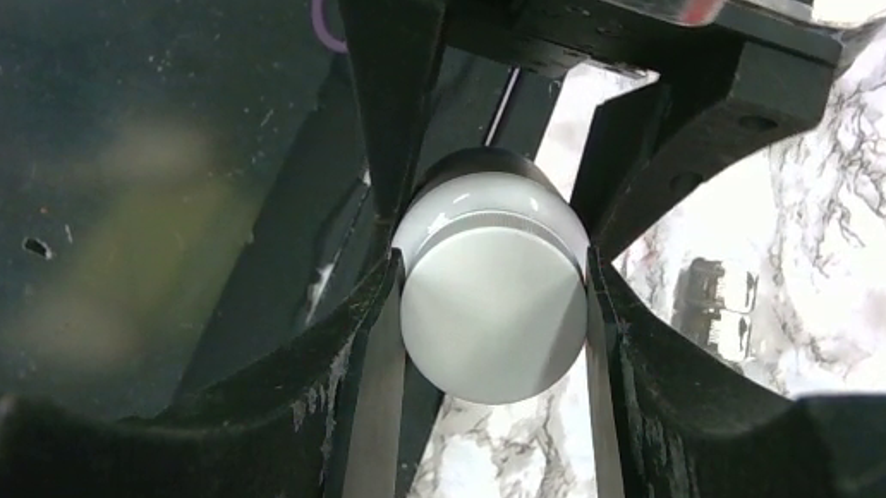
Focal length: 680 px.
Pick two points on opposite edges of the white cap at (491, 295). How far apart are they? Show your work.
Physical span ≈ 5.1 cm
Endpoints: (491, 172), (491, 402)
Span in pixels = 402 − 172 = 230 px
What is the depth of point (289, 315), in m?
0.426
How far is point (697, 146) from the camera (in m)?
0.151
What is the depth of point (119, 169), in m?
0.463
